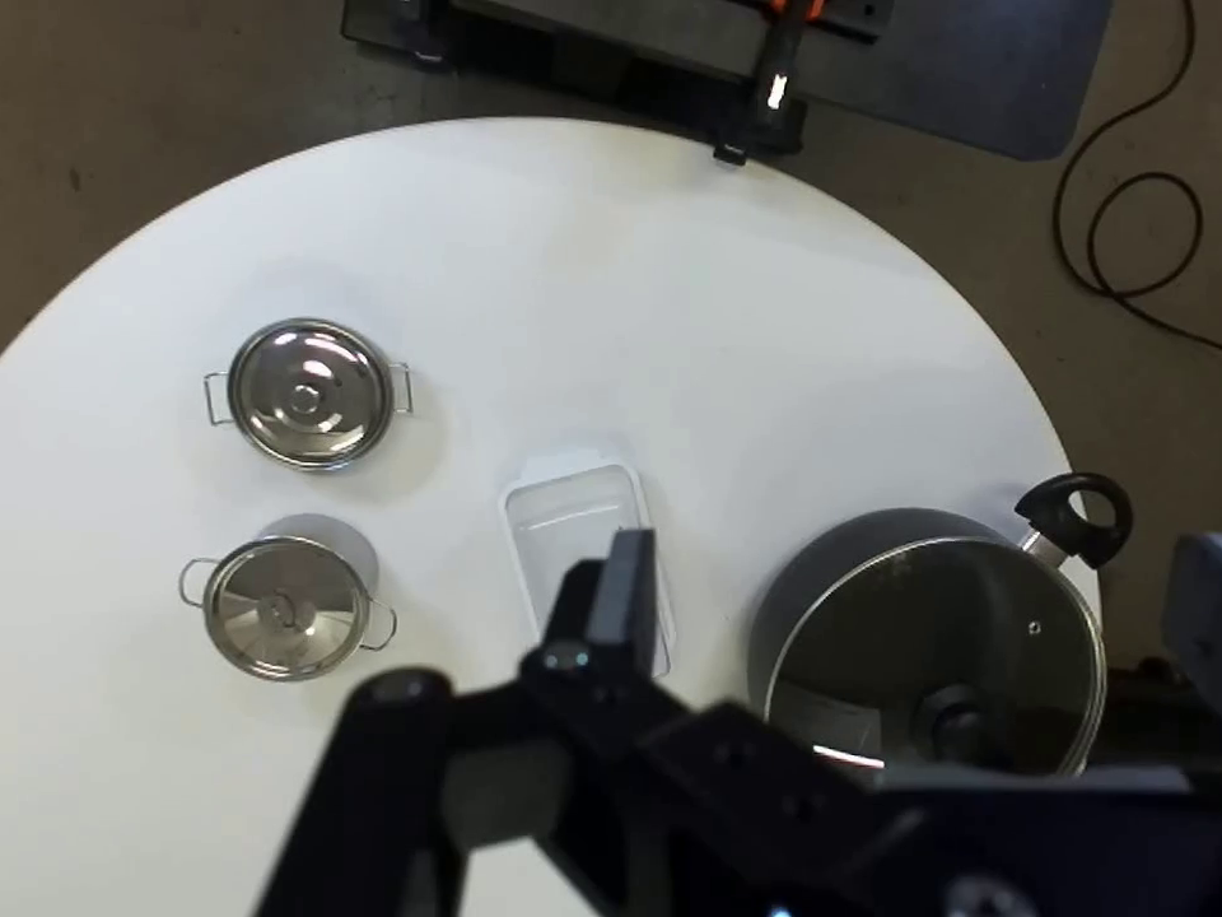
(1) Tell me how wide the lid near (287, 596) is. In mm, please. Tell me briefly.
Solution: Around 91 mm, I'd say.
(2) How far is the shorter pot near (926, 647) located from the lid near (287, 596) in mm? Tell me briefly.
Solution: About 407 mm apart.
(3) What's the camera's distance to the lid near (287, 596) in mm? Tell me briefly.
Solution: Depth: 564 mm.
